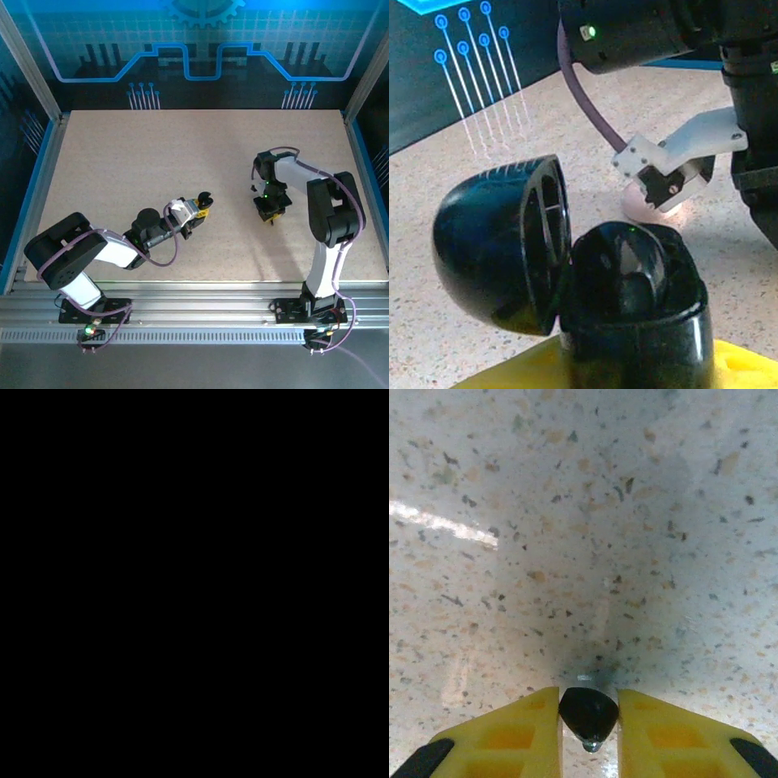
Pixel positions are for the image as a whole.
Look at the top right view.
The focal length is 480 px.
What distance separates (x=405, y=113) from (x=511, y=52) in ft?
0.621

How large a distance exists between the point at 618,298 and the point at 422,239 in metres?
0.391

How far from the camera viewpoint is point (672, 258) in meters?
0.071

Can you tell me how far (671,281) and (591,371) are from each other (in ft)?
0.053

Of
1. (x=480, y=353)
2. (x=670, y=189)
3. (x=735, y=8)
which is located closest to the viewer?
(x=735, y=8)

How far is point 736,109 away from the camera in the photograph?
9.93 inches

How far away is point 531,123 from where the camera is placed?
0.610m

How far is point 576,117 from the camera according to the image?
597mm

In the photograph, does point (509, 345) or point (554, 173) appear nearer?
point (554, 173)

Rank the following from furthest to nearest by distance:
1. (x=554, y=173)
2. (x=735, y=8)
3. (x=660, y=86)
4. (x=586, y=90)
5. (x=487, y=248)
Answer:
(x=586, y=90) > (x=660, y=86) > (x=735, y=8) > (x=554, y=173) > (x=487, y=248)

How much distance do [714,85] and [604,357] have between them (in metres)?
0.593

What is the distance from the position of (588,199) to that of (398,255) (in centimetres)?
16.2

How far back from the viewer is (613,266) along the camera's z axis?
0.061 m

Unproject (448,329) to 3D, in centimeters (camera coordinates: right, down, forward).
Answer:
(-8.6, 8.7, 32.1)

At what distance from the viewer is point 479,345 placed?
0.992 ft

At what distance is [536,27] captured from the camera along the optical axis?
2.449 ft

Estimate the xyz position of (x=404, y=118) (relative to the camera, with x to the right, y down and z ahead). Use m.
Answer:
(-0.219, -0.093, 0.618)

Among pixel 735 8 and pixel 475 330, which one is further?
pixel 475 330

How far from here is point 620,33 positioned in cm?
23.9

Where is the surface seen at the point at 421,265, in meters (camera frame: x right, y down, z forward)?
(-0.125, 0.055, 0.390)

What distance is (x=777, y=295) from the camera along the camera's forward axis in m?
0.280

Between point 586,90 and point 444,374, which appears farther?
point 586,90
